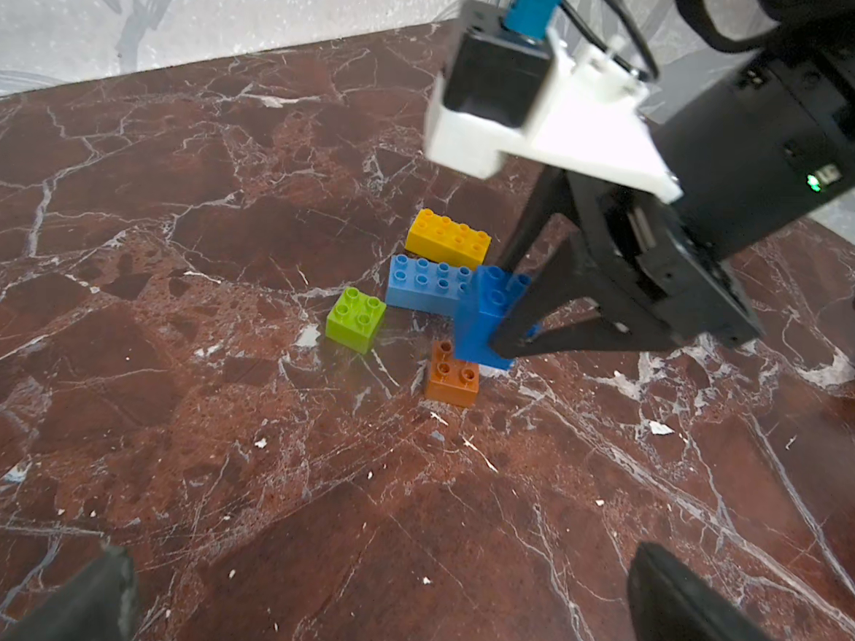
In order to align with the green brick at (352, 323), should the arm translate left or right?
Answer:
Easy: left.
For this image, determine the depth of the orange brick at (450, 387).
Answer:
Roughly 12.3 inches.
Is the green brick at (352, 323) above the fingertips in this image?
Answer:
Yes.
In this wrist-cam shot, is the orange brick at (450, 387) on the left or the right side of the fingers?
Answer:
Right for the orange brick at (450, 387).
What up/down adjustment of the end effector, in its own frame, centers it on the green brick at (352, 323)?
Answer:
It's 3.1 inches down in the gripper's frame.
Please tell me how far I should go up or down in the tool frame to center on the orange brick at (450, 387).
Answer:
You'd move 4.1 inches down.
